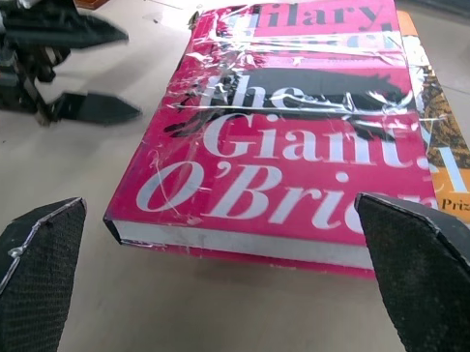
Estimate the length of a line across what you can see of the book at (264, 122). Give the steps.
Actual size ≈ 14.3 cm
Edge pixels: (157, 110), (423, 141)
Size in the image = sqrt((423 - 157)^2 + (141 - 110)^2) = 268 px
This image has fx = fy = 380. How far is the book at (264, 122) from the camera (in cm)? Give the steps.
Distance = focal length * actual size / size in the image = 380 * 14.3 / 268 = 20.3 cm
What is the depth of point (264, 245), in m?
0.168
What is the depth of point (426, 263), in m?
0.072
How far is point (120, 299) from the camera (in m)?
0.199
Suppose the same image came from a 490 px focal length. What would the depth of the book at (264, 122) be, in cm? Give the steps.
Distance = focal length * actual size / size in the image = 490 * 14.3 / 268 = 26.1 cm
